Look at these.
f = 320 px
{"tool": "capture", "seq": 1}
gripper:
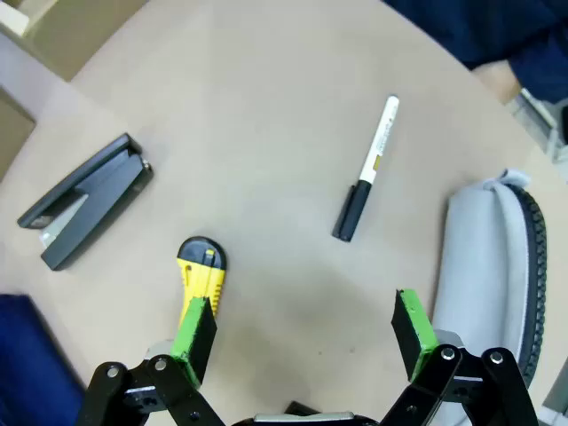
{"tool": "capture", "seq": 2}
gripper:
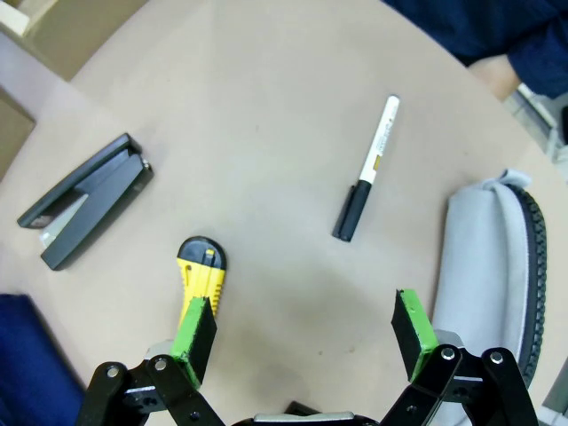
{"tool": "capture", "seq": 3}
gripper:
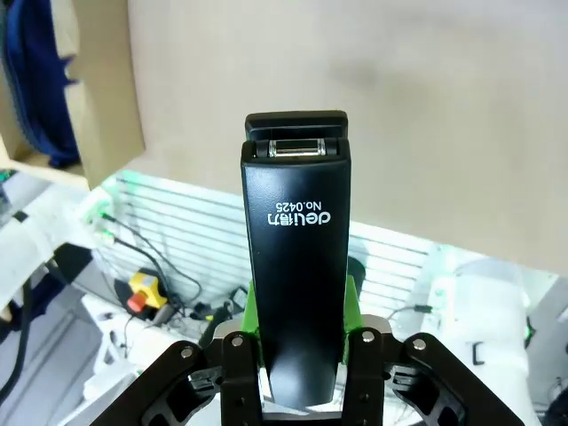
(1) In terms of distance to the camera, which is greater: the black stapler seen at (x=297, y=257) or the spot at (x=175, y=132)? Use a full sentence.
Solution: Of the pair the black stapler seen at (x=297, y=257) and the spot at (x=175, y=132), the one farther out is the spot at (x=175, y=132).
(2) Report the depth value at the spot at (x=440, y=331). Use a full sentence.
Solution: The distance from the camera to the spot at (x=440, y=331) comes out to 44.0 cm.
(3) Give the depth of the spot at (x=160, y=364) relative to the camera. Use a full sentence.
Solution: The range from the camera to the spot at (x=160, y=364) is 9.1 cm.
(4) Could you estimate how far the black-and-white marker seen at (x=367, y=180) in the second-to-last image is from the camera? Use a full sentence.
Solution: Seen from the camera, the black-and-white marker seen at (x=367, y=180) in the second-to-last image lies at a depth of 25.4 cm.
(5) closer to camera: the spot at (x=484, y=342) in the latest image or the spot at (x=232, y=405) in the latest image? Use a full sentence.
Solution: The spot at (x=484, y=342) in the latest image and the spot at (x=232, y=405) in the latest image differ in depth, and the closer of them is the spot at (x=232, y=405) in the latest image.
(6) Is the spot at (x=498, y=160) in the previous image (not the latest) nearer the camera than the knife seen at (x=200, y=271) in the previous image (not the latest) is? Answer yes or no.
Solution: No.
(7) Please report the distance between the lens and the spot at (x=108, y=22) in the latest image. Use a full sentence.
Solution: The z-distance from the camera to the spot at (x=108, y=22) in the latest image is 21.5 cm.
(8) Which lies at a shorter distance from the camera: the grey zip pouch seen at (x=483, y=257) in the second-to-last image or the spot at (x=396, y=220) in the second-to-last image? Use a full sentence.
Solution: Of the grey zip pouch seen at (x=483, y=257) in the second-to-last image and the spot at (x=396, y=220) in the second-to-last image, the shallower in depth is the grey zip pouch seen at (x=483, y=257) in the second-to-last image.
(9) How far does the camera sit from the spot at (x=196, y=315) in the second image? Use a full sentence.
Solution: Relative to the camera, the spot at (x=196, y=315) in the second image sits at a depth of 12.1 cm.
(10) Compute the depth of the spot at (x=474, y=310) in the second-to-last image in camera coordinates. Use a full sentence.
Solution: The camera is separated from the spot at (x=474, y=310) in the second-to-last image by 21.1 cm.
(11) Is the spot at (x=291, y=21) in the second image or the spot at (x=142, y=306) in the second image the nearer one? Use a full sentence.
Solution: Checking the spot at (x=291, y=21) in the second image against the spot at (x=142, y=306) in the second image, the one with less depth is the spot at (x=142, y=306) in the second image.
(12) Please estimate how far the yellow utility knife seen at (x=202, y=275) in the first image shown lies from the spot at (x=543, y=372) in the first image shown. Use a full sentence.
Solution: The direct distance between the yellow utility knife seen at (x=202, y=275) in the first image shown and the spot at (x=543, y=372) in the first image shown works out to 40.9 cm.
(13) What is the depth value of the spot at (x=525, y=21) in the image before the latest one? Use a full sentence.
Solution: The spot at (x=525, y=21) in the image before the latest one is at a depth of 24.7 cm.
